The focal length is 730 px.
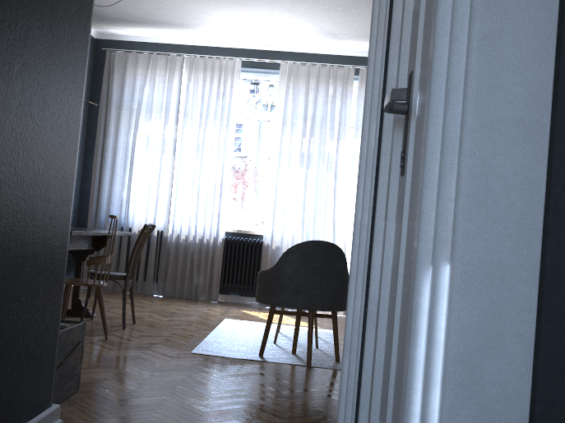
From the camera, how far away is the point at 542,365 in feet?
2.25

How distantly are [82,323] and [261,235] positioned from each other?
507 centimetres

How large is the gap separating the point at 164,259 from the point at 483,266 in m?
7.72

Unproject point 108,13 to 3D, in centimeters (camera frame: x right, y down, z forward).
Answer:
(-185, -211, 762)

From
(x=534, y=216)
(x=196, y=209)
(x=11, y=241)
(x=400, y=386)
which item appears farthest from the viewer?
(x=196, y=209)

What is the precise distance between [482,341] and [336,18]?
22.5ft

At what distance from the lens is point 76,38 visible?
2696 millimetres

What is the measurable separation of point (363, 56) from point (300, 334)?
3678 mm

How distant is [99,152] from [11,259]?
6203 millimetres

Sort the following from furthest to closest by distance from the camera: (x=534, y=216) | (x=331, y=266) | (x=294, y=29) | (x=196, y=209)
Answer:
(x=196, y=209) > (x=294, y=29) > (x=331, y=266) > (x=534, y=216)

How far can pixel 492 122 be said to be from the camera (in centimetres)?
66

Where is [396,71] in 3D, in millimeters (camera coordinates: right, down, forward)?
(249, -306, 1606)

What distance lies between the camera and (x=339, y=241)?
809cm

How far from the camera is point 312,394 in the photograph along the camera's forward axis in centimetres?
388

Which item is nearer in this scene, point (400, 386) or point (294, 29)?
point (400, 386)

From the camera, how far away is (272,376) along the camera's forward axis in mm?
4252

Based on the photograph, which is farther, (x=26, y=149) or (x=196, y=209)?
(x=196, y=209)

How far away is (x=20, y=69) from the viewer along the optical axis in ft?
7.24

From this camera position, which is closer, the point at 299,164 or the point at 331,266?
the point at 331,266

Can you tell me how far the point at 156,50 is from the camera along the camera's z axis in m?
8.49

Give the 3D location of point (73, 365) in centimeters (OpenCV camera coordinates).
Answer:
(-95, 70, 328)

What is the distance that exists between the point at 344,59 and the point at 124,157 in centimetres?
277

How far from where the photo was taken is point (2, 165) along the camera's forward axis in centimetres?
214
